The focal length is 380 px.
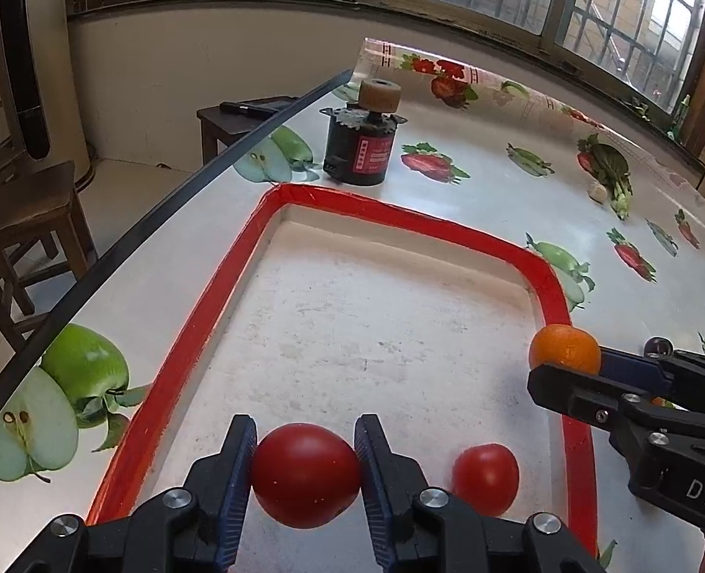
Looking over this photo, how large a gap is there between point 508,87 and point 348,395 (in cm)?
49.6

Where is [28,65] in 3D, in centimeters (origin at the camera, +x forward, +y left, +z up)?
(91.7, 122.8, 95.3)

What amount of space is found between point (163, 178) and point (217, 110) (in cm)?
69.5

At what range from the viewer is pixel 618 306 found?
0.960 feet

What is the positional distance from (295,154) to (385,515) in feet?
1.016

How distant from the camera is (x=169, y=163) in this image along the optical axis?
5.393ft

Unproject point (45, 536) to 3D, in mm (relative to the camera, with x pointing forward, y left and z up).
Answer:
(46, 61, -50)

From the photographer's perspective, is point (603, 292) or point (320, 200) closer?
point (320, 200)

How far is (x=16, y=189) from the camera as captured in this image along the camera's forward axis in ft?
2.340

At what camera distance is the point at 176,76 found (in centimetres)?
131.7

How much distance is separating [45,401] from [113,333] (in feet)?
0.166

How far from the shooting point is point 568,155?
53.8 cm

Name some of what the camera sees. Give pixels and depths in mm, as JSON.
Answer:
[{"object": "red tomato", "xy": [305, 476], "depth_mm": 92}, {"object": "red-rimmed tray", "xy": [554, 294], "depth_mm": 239}, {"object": "wooden stool", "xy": [13, 224], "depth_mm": 615}]

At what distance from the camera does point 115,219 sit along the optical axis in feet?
4.503

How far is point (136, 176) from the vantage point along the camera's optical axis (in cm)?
161.0

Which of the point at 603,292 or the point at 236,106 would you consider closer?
the point at 603,292

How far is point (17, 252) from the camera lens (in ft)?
3.386

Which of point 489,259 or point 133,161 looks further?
point 133,161
